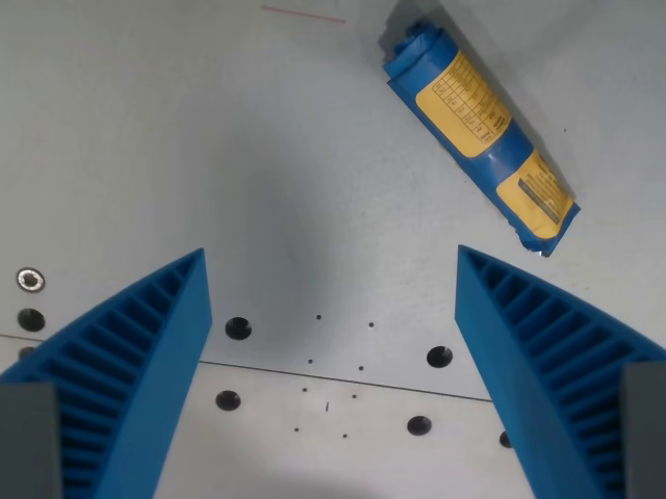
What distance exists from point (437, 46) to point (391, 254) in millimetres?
134

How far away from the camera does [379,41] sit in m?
0.348

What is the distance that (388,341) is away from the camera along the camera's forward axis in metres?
0.431

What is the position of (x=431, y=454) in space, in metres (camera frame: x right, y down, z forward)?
(0.070, 0.147, 0.468)

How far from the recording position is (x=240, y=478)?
480 mm

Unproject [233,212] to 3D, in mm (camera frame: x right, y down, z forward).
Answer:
(-64, -28, 391)

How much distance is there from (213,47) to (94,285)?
17.4cm

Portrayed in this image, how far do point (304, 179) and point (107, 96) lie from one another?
121 millimetres

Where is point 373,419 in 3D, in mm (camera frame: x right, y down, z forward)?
(26, 118, 454)

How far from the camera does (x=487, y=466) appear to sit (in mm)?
474

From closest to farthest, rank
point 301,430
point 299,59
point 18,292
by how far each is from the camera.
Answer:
point 299,59 < point 18,292 < point 301,430

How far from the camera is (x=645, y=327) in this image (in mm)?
426

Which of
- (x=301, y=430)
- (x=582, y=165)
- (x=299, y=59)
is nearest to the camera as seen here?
(x=299, y=59)

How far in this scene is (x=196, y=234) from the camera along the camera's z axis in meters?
0.398

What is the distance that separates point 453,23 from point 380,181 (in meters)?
0.097

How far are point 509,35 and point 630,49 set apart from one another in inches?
2.67

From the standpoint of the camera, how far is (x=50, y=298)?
416 mm

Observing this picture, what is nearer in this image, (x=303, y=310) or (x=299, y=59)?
(x=299, y=59)

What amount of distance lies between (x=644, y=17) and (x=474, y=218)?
0.469ft

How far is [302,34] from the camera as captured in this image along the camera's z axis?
1.137ft

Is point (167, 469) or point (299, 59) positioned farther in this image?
point (167, 469)

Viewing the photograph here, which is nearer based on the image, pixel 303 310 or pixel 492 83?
pixel 492 83

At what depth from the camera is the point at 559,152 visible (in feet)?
1.232
